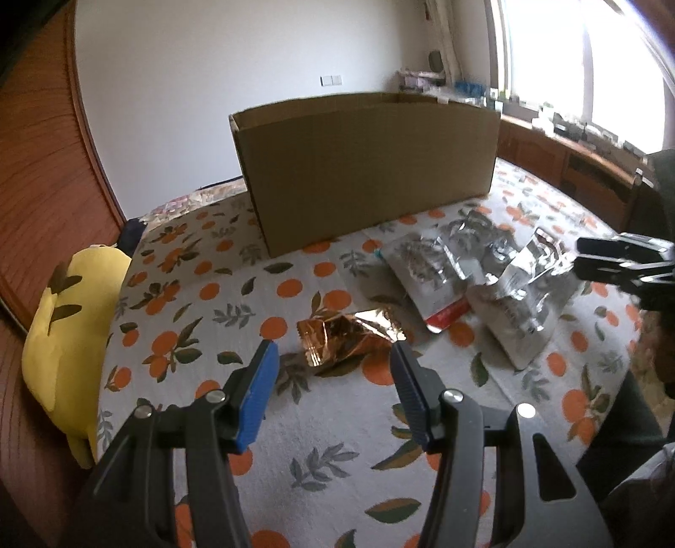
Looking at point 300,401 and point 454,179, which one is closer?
point 300,401

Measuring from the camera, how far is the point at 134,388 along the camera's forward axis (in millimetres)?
143

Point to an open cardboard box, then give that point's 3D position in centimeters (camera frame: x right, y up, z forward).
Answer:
[367,168], at (2.8, 9.8, 21.3)

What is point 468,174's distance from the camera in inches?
10.47

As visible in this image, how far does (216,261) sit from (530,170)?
159.4 centimetres

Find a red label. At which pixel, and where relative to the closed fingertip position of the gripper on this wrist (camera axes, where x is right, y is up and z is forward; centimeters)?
(448, 315), offset (7.8, 1.0, 3.5)

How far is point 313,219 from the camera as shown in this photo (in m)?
0.229

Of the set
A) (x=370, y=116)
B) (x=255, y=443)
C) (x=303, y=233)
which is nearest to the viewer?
(x=255, y=443)

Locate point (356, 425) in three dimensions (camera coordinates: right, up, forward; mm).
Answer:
(12, -80, 125)

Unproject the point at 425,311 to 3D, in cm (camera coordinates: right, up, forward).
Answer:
(5.9, -2.1, 16.1)

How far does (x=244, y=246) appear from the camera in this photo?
10.24 inches

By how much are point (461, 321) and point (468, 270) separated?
39 mm

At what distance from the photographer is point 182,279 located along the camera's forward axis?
9.13 inches

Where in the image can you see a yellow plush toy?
(63, 337)

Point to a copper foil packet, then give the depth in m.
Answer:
[346, 337], 0.150 m

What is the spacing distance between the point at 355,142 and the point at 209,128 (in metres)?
1.876

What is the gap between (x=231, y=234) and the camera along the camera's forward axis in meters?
0.282

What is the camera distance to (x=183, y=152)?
150.9 cm

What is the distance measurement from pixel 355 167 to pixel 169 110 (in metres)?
1.930

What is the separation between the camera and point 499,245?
0.196 m

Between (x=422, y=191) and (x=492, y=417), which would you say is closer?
(x=492, y=417)
